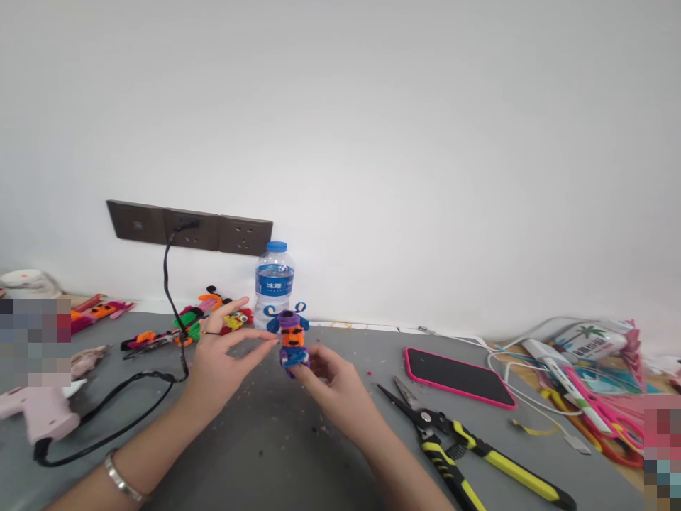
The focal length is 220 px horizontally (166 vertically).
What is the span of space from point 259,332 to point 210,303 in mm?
200

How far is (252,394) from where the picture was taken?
0.917 ft

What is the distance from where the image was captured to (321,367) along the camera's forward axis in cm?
30.1

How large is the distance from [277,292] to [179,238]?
0.20 m

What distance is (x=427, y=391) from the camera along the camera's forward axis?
0.37m

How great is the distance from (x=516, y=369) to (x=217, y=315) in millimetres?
546

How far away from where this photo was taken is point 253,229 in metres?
0.33

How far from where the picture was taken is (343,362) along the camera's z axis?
0.26 m

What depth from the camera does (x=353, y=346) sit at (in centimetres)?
41.8

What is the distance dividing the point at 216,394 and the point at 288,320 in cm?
12.0

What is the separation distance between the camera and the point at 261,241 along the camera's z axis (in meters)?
0.34

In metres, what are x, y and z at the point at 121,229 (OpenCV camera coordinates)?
(-0.349, -0.055, 0.291)

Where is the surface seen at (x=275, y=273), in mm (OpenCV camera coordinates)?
(-106, 38, 337)

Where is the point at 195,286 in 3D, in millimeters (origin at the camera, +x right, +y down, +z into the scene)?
(-285, 80, 386)

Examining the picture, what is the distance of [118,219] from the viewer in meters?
0.28

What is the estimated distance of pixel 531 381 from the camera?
468 mm
